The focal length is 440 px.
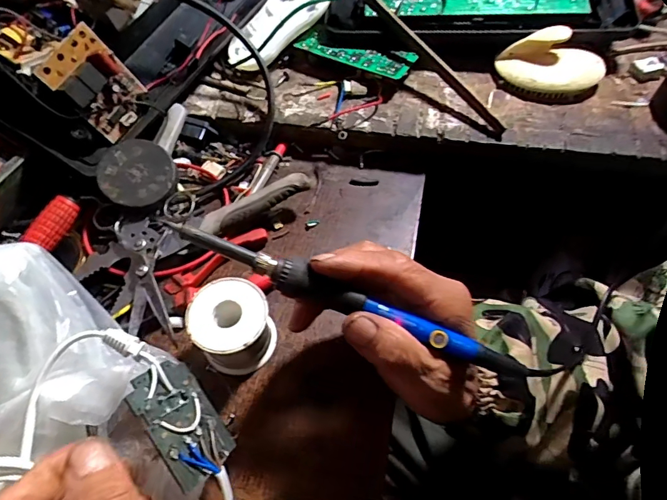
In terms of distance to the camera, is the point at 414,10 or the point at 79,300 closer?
the point at 79,300

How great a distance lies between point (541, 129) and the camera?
1.274 feet

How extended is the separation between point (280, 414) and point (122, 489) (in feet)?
0.424

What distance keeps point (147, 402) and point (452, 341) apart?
0.541ft

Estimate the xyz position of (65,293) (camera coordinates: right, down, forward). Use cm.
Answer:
(-15.4, 2.5, 25.6)

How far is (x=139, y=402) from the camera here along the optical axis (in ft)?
0.743

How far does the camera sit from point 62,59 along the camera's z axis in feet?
1.136

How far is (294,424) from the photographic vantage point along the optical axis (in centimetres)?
29.4

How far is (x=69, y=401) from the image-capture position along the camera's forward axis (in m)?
0.235

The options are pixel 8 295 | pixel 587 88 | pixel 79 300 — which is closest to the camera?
pixel 8 295

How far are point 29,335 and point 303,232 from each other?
0.672 ft

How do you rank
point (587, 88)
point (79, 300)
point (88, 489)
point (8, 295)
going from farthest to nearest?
point (587, 88)
point (79, 300)
point (8, 295)
point (88, 489)

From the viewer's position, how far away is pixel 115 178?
1.124 ft

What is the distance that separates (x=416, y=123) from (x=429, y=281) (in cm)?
20.1

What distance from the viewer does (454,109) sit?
0.406 metres

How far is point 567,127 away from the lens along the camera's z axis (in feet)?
1.274

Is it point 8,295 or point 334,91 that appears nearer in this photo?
point 8,295

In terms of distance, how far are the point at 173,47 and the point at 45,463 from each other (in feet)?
1.183

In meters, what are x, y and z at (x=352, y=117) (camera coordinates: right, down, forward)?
(0.017, -0.119, 0.400)

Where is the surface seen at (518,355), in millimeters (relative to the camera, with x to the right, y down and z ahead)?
(121, 69, 289)

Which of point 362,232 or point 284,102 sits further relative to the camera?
point 284,102

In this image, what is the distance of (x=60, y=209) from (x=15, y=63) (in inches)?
4.46

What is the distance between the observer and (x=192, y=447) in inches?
9.20
